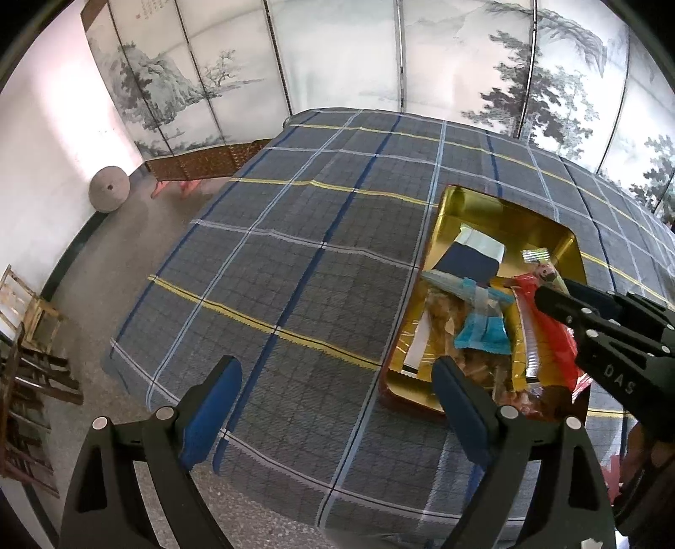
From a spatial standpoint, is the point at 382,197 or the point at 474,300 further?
the point at 382,197

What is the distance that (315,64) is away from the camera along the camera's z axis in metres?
0.766

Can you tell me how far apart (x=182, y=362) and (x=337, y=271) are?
0.190 m

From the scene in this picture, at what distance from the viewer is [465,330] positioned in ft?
0.523

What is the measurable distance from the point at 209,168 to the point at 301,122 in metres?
1.243

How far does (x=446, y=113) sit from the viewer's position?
802 mm

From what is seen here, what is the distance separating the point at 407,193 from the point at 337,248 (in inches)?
5.27

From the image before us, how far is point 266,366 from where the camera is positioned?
21.8cm

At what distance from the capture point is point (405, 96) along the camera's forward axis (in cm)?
81.8

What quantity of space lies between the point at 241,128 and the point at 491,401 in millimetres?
1483

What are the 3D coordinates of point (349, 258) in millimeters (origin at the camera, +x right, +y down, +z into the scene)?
(14, -31, 274)

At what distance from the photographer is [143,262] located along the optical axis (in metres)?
1.280

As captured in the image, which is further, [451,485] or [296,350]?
[296,350]

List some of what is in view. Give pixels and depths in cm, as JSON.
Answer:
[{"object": "plaid tablecloth", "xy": [295, 262], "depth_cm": 28.0}]

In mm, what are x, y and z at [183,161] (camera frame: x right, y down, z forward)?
(-1055, -866, 1412)

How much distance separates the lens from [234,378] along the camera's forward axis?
98 millimetres

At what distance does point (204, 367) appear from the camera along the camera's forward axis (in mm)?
222

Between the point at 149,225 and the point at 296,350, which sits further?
the point at 149,225
